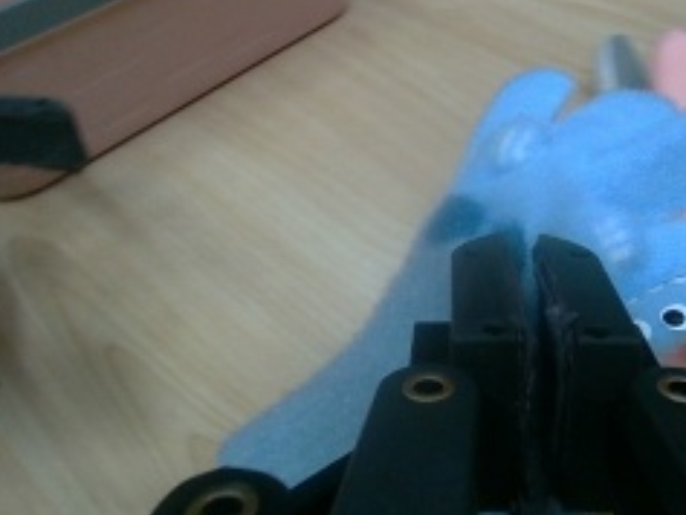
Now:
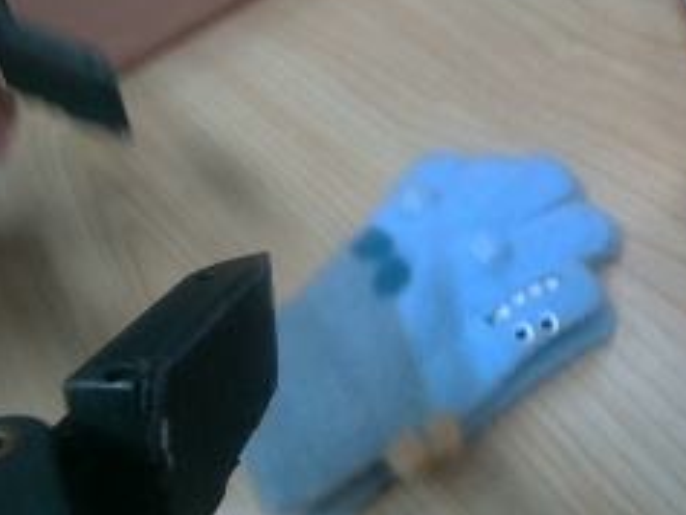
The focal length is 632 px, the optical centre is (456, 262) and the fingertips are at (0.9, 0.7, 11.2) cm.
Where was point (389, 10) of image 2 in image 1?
[344, 122]
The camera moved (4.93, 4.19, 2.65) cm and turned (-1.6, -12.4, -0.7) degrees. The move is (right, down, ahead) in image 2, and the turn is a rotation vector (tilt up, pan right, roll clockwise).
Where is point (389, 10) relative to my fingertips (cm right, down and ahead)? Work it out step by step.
In image 1: (344, 122)
Lens distortion: small
With the camera's turn undone = (344, 122) rotated by (1.6, 12.4, 0.7) degrees = (483, 105)
Parallax in y = 105 - 10 = 95 px
Pixels from centre = 105 - 262 = -157 px
Depth = (focal length * move down - pixels from centre * move ahead) / parallax = (632 * 4.19 - (-157) * 2.65) / 95 = (2648.08 - (-416.05)) / 95 = 3064.13 / 95 = 32.3 cm
Right of the camera = (x - centre x) * depth / focal length = (389 - 456) * 32.3 / 632 = -3.4 cm
Down from the camera = (y - centre y) * depth / focal length = (10 - 262) * 32.3 / 632 = -12.9 cm
From the fingertips = (right, down, depth) - fingertips = (-3.4, -12.9, 32.3) - (0.9, 0.7, 11.2) = (-4.3, -13.6, 21.1) cm
Would the fingertips close on that exact spot? no
